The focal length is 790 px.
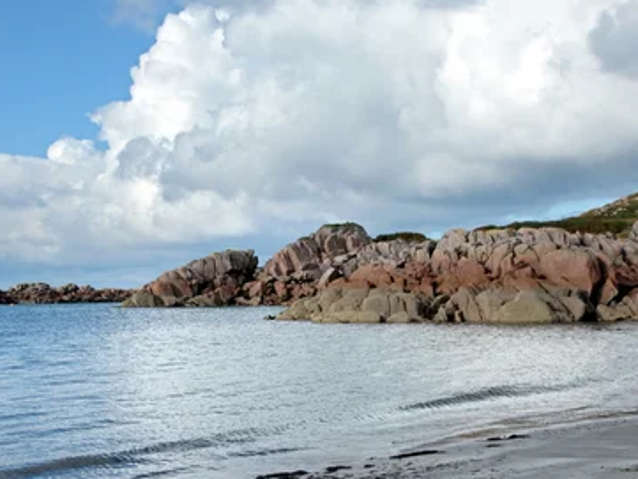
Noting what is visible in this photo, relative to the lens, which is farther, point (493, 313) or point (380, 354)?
point (493, 313)

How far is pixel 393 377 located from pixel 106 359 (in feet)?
62.8

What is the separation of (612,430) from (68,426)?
1378cm

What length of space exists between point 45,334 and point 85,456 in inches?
2263

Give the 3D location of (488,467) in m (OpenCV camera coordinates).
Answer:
(2.87, 3.87, 13.34)

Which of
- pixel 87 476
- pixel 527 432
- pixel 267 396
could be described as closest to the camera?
pixel 87 476

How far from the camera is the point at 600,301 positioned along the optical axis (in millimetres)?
71281

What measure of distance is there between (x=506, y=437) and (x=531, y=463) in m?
3.97

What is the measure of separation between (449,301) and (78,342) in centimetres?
3391

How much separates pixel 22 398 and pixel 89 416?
18.0 feet

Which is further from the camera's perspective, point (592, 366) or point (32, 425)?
point (592, 366)

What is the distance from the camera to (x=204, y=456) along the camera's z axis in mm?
16913

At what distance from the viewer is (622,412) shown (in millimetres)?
21332

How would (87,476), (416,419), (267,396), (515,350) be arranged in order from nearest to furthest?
(87,476) < (416,419) < (267,396) < (515,350)

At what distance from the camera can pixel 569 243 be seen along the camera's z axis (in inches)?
3190

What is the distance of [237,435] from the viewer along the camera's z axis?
19477 mm

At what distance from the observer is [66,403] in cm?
2594

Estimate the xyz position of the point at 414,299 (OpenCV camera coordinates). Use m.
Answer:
(9.10, 5.79, 75.77)

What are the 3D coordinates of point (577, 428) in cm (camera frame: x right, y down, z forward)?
(590, 434, 1815)

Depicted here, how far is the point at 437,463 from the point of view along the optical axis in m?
14.2

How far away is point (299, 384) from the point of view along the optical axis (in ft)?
98.7

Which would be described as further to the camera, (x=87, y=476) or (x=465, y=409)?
(x=465, y=409)

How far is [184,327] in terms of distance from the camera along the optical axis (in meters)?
77.5
